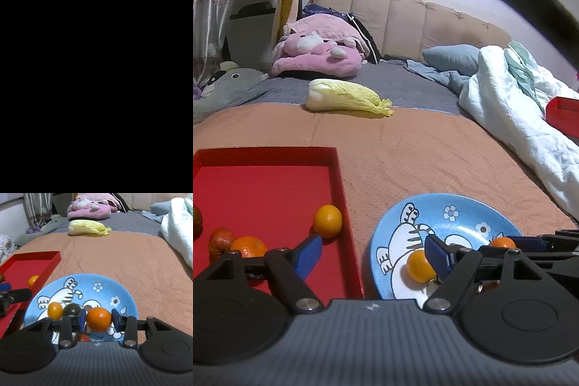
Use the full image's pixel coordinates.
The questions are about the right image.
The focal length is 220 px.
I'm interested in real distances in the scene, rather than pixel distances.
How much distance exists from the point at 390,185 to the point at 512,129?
1.256 ft

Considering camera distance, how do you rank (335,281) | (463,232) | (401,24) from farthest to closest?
(401,24) > (463,232) > (335,281)

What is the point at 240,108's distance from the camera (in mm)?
445

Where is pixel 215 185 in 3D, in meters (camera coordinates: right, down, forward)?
(-0.245, -0.010, 0.251)

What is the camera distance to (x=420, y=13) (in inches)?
54.33

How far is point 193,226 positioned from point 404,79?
1.015 m

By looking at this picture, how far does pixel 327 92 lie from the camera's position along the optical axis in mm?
470

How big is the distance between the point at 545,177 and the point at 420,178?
30.0 centimetres

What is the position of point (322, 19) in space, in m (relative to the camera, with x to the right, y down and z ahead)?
(-0.355, -1.021, 0.970)

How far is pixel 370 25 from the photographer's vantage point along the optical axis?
55.25 inches

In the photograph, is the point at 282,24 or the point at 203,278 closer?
the point at 203,278

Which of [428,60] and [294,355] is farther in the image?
[428,60]

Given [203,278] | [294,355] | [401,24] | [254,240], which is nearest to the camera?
[294,355]

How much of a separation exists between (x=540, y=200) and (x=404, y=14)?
1779mm

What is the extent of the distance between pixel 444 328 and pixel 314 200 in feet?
0.828

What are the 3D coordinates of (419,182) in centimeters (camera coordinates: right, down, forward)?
(5.1, -1.6, 34.0)

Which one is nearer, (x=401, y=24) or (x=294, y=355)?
(x=294, y=355)

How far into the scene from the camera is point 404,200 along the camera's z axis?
268 millimetres

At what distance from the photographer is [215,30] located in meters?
0.773

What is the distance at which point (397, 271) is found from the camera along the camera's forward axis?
221 mm

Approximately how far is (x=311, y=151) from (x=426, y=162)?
0.644 feet

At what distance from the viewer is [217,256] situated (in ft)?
0.525

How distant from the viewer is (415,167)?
0.369m
